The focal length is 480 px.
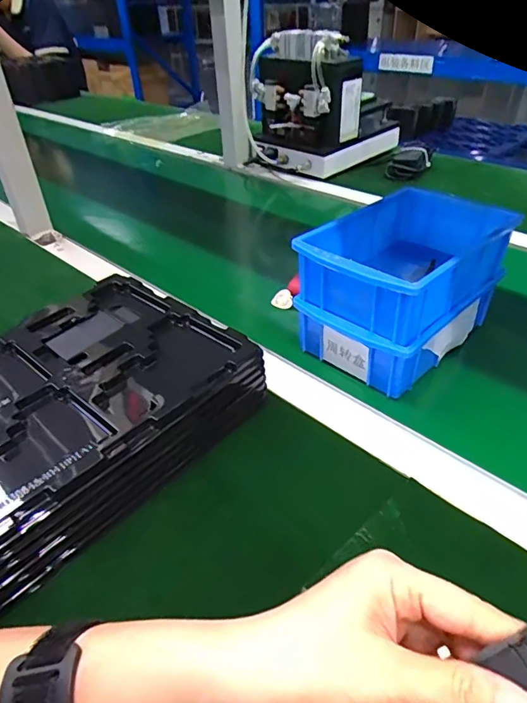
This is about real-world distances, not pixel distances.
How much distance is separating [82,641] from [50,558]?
0.361ft

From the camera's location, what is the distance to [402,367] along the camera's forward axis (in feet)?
1.39

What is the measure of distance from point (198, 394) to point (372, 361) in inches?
6.63

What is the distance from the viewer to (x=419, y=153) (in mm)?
921

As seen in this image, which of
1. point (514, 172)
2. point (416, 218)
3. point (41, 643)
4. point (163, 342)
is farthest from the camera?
point (514, 172)

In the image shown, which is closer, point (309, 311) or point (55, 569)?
point (55, 569)

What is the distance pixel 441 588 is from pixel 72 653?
6.57 inches

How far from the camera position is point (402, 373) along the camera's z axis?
427 mm

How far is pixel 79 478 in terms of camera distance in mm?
313

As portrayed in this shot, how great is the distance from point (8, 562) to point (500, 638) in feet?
0.89

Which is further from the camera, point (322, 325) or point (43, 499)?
point (322, 325)

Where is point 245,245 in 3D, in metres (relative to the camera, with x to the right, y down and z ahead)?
(-0.042, -0.245, 1.112)

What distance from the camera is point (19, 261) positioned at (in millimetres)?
521

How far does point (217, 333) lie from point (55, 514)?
214 millimetres

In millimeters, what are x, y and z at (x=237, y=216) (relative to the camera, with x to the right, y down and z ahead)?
(-60, -306, 1090)

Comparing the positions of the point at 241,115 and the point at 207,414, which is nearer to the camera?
the point at 207,414

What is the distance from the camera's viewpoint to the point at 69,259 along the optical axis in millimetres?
733

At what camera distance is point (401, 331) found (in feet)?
1.31

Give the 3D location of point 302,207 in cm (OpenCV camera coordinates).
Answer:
(8.0, -29.2, 97.1)

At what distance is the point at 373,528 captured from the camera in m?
0.34

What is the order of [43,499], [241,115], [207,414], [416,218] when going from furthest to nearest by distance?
[241,115] > [416,218] > [207,414] > [43,499]

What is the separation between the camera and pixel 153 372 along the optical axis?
46.4cm

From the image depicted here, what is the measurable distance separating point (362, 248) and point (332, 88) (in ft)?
1.57
